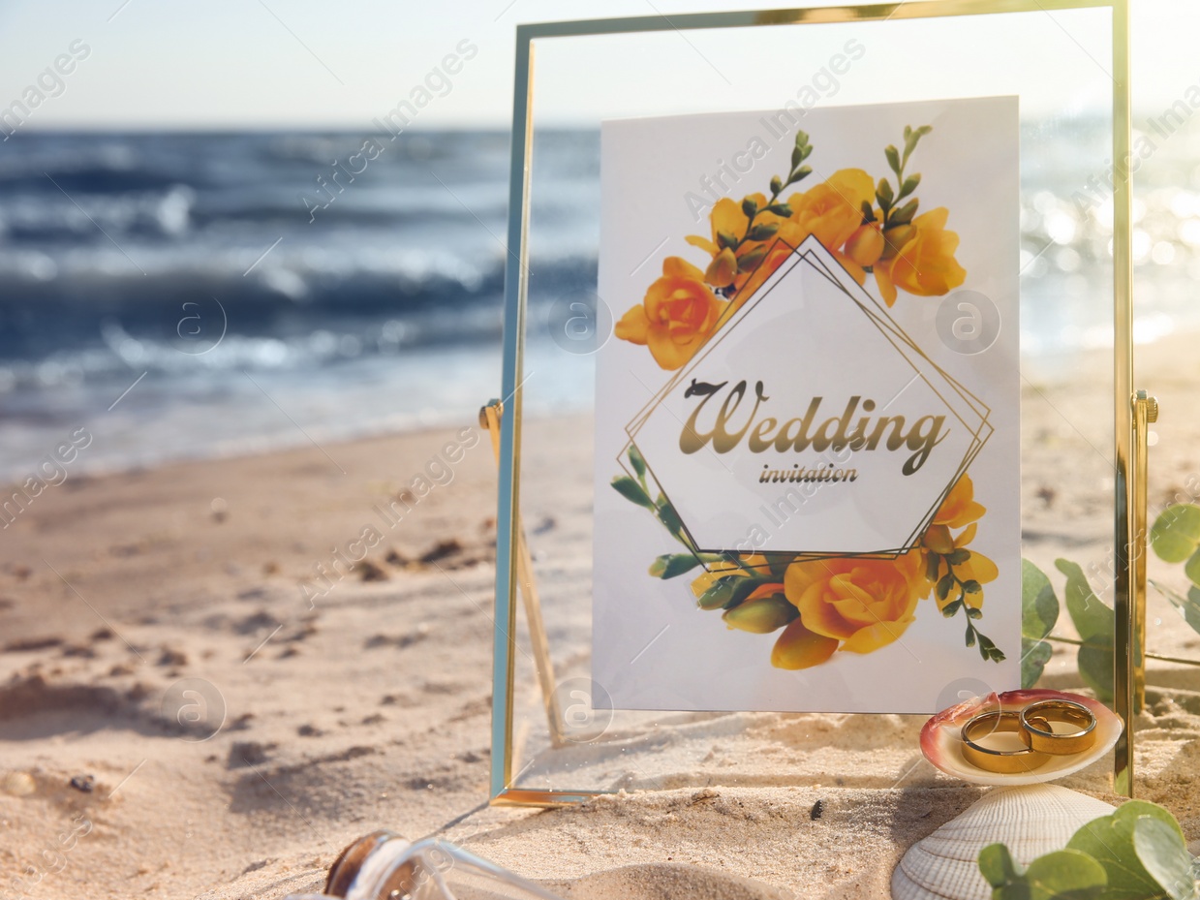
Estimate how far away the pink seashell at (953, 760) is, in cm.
40.7
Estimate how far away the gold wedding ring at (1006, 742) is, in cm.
40.3
